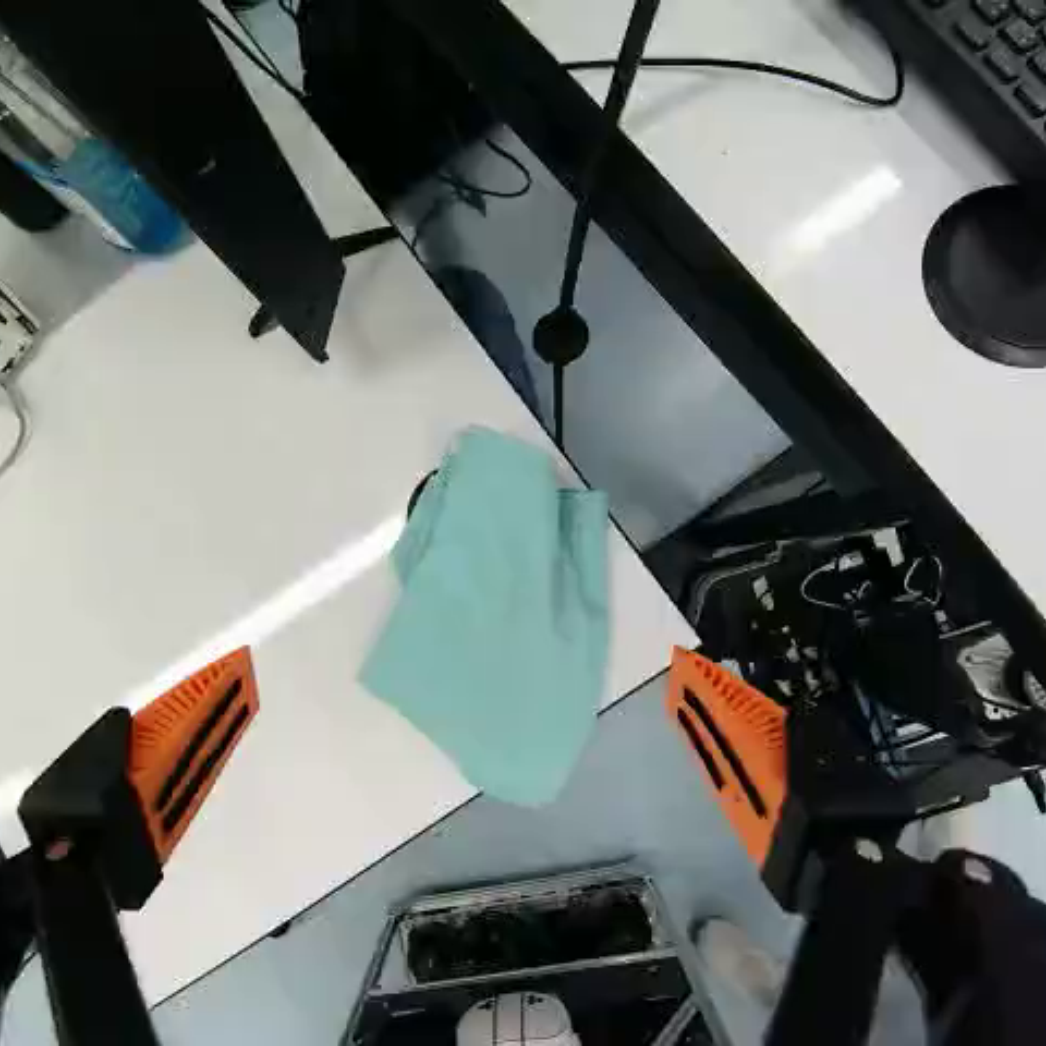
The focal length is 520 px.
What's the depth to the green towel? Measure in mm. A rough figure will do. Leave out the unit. 398
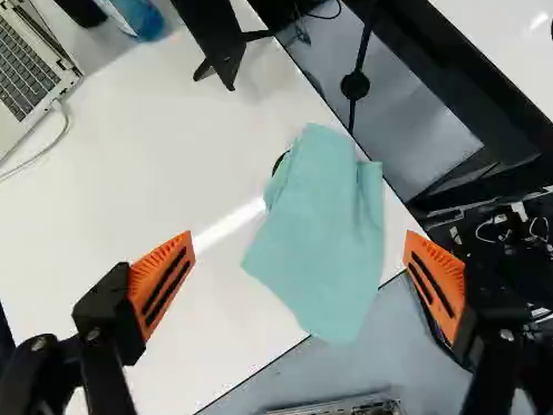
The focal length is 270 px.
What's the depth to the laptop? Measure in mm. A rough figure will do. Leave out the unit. 472
